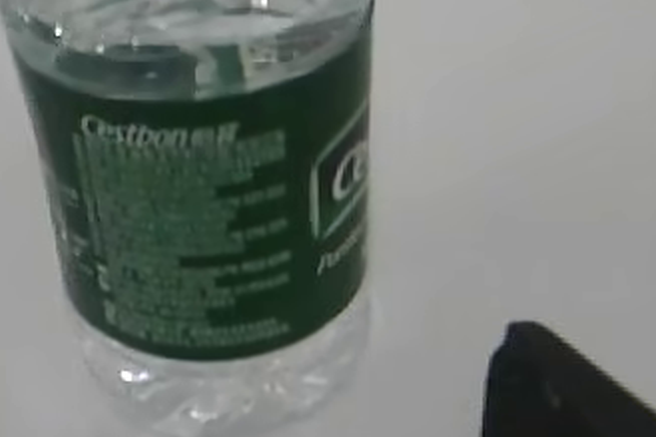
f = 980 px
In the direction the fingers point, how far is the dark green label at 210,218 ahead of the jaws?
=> Still 1.3 in.
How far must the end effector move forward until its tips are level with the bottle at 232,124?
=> About 1.2 in.
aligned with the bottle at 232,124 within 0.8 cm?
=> No.
